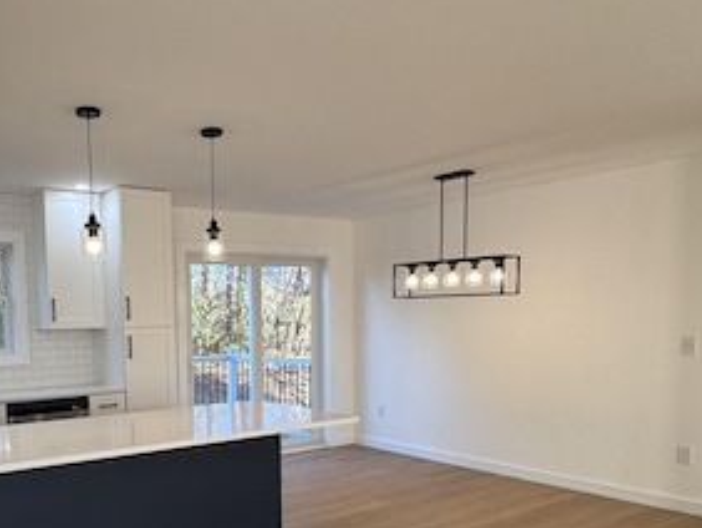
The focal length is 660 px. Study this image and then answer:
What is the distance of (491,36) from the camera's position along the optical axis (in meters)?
2.96

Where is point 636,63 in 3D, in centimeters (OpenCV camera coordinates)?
(115, -81, 345)

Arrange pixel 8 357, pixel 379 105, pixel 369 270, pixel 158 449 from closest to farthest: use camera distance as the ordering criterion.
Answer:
pixel 158 449 < pixel 379 105 < pixel 8 357 < pixel 369 270

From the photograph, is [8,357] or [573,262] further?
[573,262]

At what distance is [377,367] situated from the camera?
7.38 m

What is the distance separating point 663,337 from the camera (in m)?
5.52

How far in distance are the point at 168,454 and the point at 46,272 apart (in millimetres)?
2465

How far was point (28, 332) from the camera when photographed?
498cm

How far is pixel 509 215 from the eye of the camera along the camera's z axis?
21.1ft

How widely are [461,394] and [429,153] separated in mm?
2703

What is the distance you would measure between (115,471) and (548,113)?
300cm

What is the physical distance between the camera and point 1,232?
4.93m

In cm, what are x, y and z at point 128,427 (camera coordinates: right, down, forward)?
(-118, 86, 326)

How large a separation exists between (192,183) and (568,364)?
11.2ft

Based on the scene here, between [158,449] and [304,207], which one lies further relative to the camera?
[304,207]

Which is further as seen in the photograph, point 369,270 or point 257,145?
point 369,270

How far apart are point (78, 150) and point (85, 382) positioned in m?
2.25

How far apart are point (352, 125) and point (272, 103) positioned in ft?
2.15

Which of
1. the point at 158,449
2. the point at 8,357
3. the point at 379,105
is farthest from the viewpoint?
the point at 8,357

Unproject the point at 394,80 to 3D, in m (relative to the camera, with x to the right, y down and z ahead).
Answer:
(0.15, -0.80, 3.35)

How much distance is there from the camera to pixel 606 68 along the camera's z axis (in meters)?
3.48

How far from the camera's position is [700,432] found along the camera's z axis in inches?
208

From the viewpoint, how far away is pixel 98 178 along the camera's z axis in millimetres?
4750
